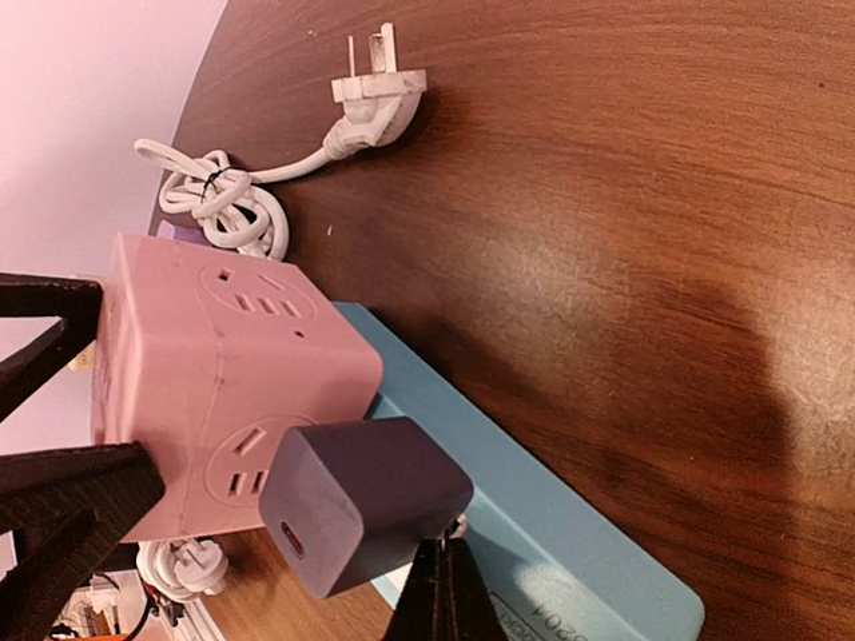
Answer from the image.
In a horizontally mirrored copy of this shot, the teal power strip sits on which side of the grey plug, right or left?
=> Left
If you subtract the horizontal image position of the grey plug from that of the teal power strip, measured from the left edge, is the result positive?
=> Yes
